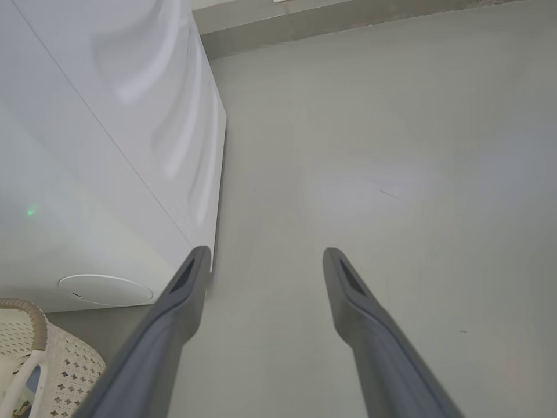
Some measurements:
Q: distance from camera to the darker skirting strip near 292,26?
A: 77.2 centimeters.
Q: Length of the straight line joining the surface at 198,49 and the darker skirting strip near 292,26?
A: 42.5 centimeters.
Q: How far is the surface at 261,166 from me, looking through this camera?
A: 51.6 centimeters.
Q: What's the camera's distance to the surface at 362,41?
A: 74.1 centimeters.
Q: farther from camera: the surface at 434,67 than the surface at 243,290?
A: Yes.
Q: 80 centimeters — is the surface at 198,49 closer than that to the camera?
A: Yes.
